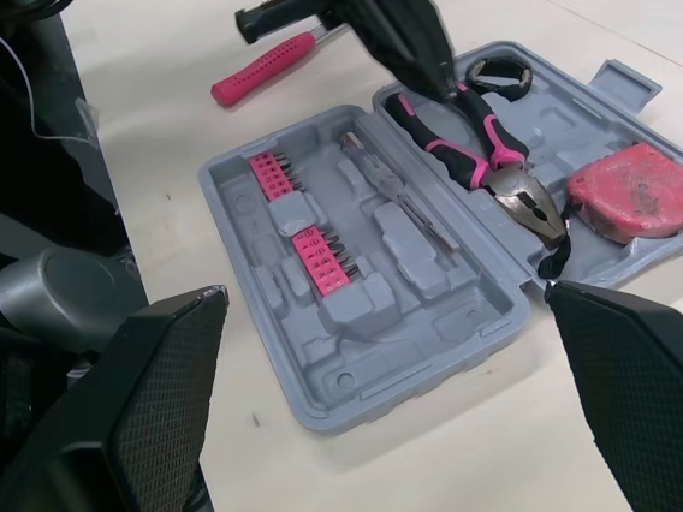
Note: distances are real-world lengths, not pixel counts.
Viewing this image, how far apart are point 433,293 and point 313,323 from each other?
0.203 feet

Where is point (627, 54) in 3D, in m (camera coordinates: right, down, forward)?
(0.213, -0.150, 0.348)

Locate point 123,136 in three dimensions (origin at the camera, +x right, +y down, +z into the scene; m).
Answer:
(-0.179, -0.098, 0.382)

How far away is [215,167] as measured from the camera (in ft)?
1.021

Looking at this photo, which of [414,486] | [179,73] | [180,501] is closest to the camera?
[180,501]

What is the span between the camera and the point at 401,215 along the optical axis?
265 millimetres

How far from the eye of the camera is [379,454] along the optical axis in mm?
206

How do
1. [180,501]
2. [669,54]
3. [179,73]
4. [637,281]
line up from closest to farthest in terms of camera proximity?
[180,501] < [637,281] < [669,54] < [179,73]

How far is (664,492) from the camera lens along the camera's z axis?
0.067 metres

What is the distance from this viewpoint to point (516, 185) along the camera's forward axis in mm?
264

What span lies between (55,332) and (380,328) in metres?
0.273

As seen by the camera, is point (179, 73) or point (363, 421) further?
point (179, 73)

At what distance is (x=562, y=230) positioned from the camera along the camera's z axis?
243 millimetres

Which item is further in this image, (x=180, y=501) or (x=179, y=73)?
(x=179, y=73)

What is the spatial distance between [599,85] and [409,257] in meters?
0.174

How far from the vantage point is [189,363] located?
0.079m

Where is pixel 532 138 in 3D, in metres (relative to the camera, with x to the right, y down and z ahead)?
(0.116, -0.072, 0.287)

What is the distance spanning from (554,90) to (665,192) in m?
0.112

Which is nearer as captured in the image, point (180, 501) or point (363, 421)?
point (180, 501)

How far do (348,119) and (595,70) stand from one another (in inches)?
7.42

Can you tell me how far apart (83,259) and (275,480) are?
287 millimetres

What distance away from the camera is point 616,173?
0.253 metres

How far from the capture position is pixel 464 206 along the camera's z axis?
0.859 ft
